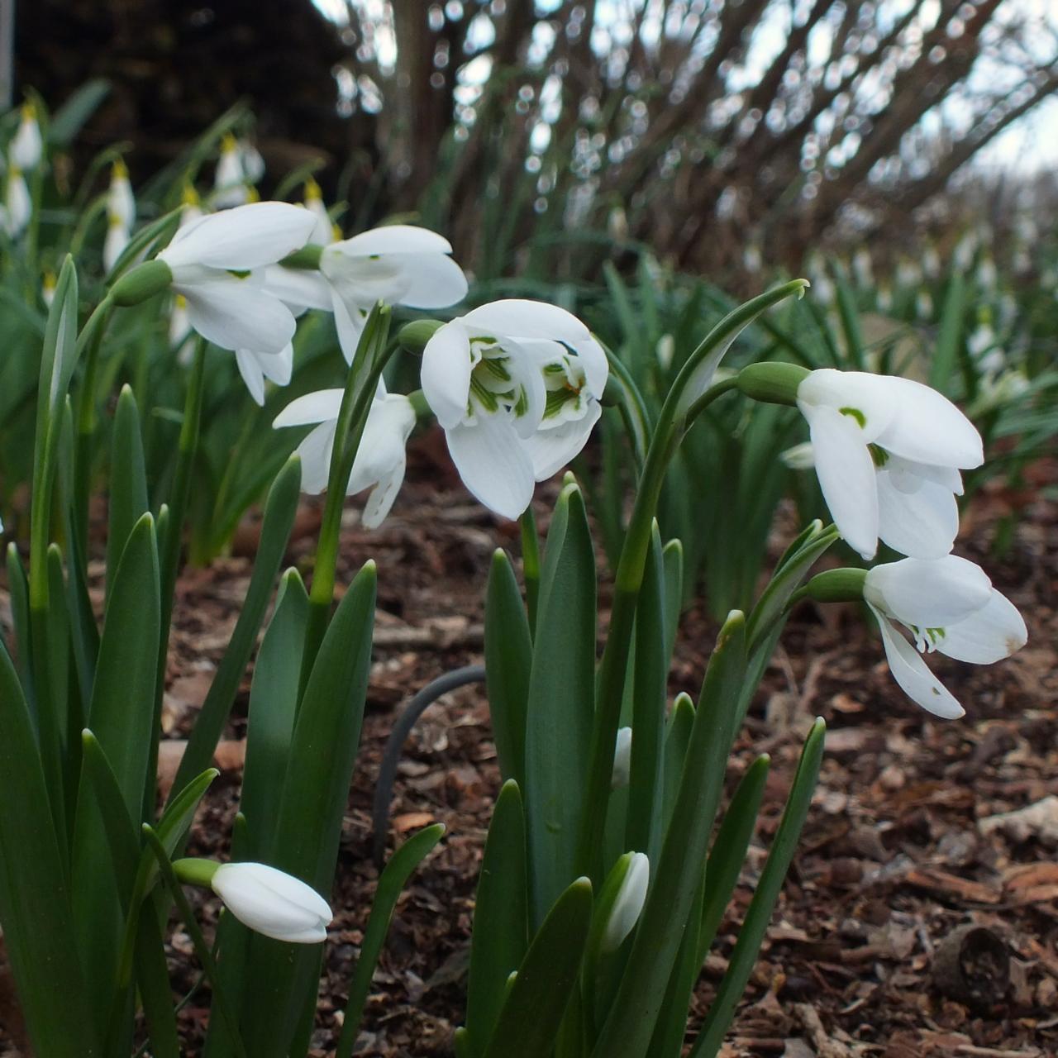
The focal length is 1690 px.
(1) depth from camera for pixel <183, 260>
Give it in cm. Answer in a sentence.
Solution: The picture puts pixel <183, 260> at a depth of 32.9 cm.
(2) Tell me how far it is between the drooping flower head located at <513, 395> and the white petal located at <845, 476>. Give it in cm. Answer in a sentence.
Solution: The distance from the drooping flower head located at <513, 395> to the white petal located at <845, 476> is 6.8 cm.
(3) Is the white petal located at <845, 476> or is the strap-shaped leaf located at <561, 703> the farther one from the camera? Answer in a sentence.
Solution: Of the white petal located at <845, 476> and the strap-shaped leaf located at <561, 703>, the one with the larger depth is the strap-shaped leaf.
